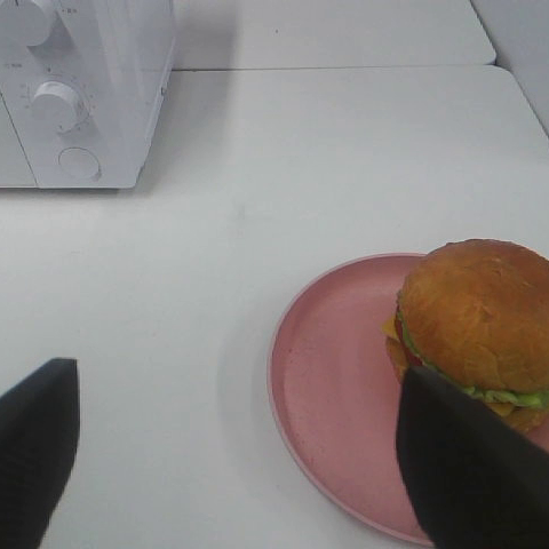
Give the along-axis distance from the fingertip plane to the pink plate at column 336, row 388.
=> About 0.228 metres.
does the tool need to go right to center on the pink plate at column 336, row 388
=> yes
